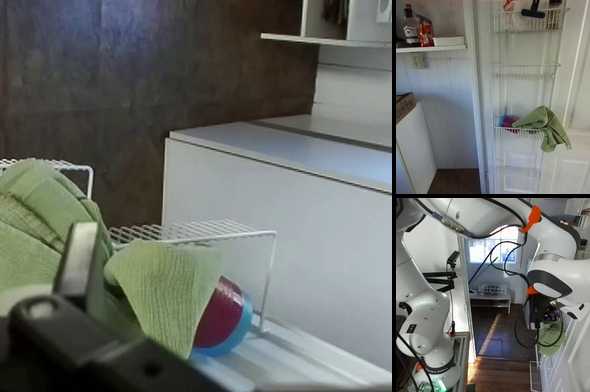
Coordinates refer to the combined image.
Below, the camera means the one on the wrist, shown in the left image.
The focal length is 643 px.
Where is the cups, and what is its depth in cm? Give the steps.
Location: (223, 313)
Endpoints: (209, 356), (242, 289)
Apparent size = √((242 − 209)² + (356 − 289)²) = 75 px
Physical size ≈ 7.2 cm
Distance from the camera = focal length × physical size ÷ apparent size = 643 × 7.2 ÷ 75 = 61.7 cm
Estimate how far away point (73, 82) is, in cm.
144.2
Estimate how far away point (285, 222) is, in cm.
139.7
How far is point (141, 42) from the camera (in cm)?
154.0
